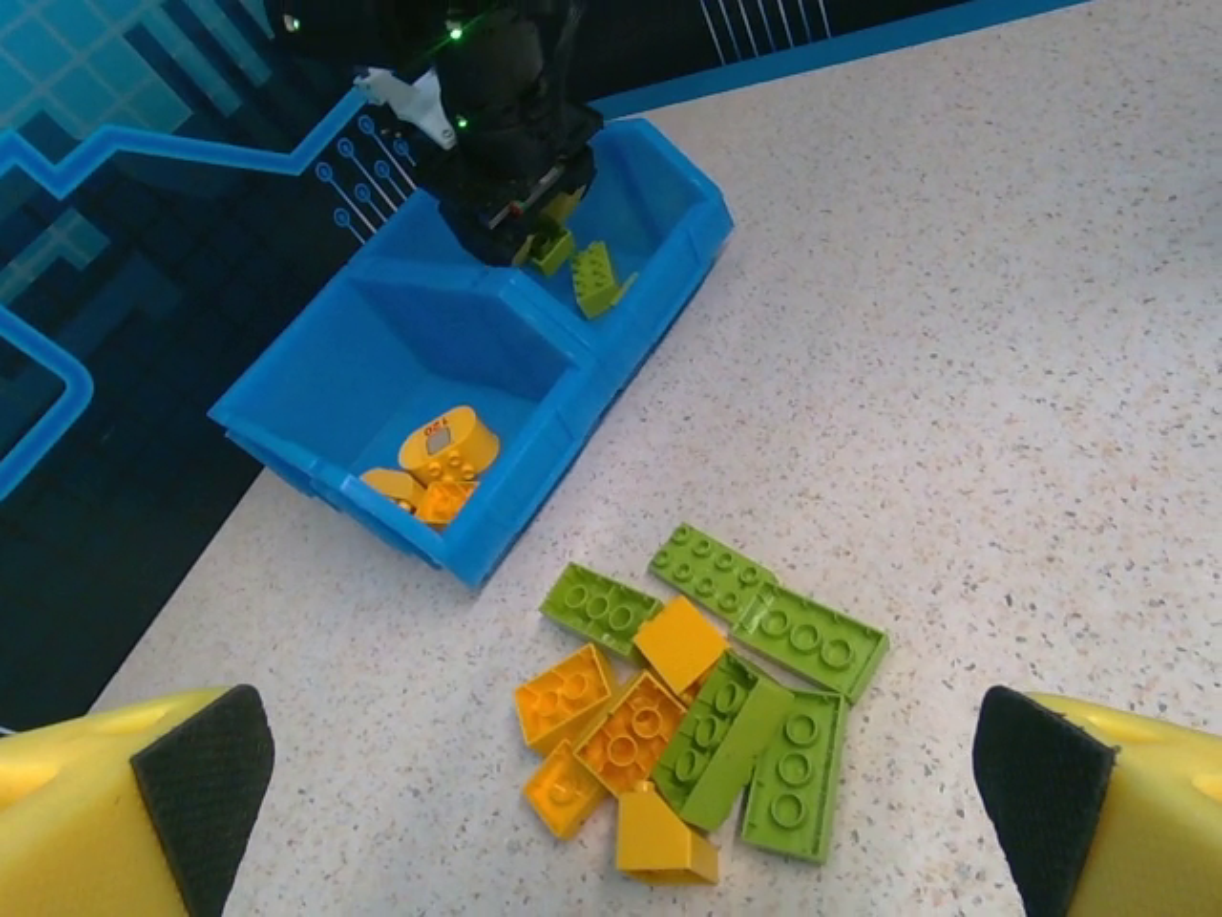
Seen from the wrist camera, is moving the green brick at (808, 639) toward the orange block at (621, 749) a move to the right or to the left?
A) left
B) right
A)
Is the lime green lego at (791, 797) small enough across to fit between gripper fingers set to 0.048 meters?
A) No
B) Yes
B)
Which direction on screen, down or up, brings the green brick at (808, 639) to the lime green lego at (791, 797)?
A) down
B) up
A)
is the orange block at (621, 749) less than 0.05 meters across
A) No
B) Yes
B)
